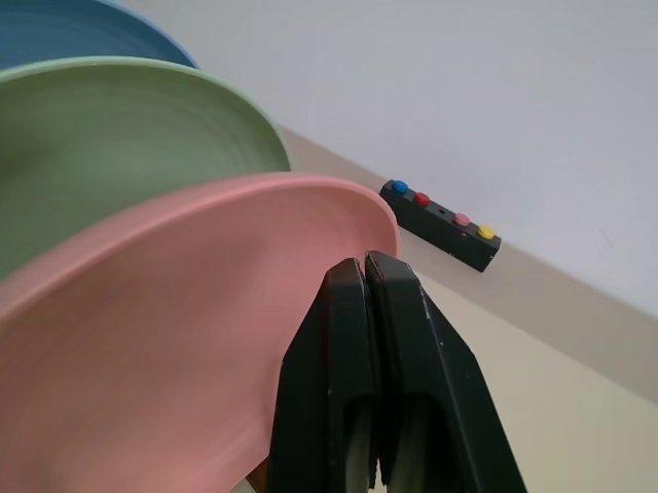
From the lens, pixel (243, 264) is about 13 cm away.
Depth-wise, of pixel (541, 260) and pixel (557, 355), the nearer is pixel (557, 355).
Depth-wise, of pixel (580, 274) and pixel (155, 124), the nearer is pixel (155, 124).
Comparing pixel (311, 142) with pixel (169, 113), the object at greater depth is pixel (311, 142).
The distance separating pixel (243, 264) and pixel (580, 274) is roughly 59 cm.
